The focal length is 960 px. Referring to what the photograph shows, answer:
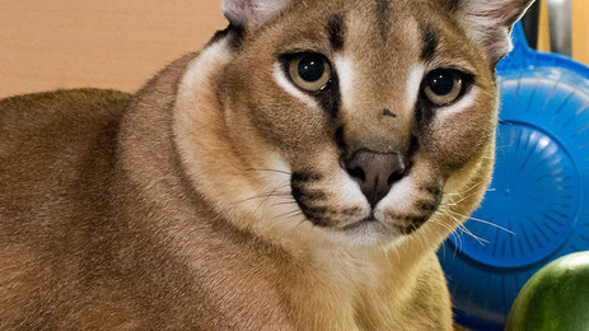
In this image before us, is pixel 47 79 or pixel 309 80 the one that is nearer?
pixel 309 80

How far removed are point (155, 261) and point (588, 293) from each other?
0.68m

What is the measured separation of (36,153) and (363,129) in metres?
0.59

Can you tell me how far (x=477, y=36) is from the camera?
61.3 inches

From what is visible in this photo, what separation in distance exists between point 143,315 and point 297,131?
342mm

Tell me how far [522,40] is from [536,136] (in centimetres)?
23

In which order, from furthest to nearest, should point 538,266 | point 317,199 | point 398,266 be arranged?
1. point 538,266
2. point 398,266
3. point 317,199

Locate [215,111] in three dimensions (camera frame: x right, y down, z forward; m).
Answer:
(-0.12, -0.08, 1.42)

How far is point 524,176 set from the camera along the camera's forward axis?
1973mm

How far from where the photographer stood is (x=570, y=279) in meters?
1.56

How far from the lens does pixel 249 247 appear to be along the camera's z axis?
4.62 feet

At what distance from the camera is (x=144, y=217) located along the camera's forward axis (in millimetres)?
1443

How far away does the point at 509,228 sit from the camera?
198 centimetres

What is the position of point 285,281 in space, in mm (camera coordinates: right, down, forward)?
(-13, 170, 1404)

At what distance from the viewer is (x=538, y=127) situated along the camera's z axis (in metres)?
1.99

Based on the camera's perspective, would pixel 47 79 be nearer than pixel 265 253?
No

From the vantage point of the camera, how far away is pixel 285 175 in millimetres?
1320

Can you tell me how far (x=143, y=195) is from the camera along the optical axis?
146 cm

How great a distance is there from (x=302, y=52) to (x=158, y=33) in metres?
0.96

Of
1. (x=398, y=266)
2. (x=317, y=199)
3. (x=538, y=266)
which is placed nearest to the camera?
(x=317, y=199)

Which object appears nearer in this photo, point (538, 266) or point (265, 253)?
point (265, 253)

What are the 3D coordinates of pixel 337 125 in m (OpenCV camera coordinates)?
(0.06, -0.05, 1.30)

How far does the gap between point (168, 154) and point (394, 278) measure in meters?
0.40
